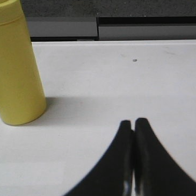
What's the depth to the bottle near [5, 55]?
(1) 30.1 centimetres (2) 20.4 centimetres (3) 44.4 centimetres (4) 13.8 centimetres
1

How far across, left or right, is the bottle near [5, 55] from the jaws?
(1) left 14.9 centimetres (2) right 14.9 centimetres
1

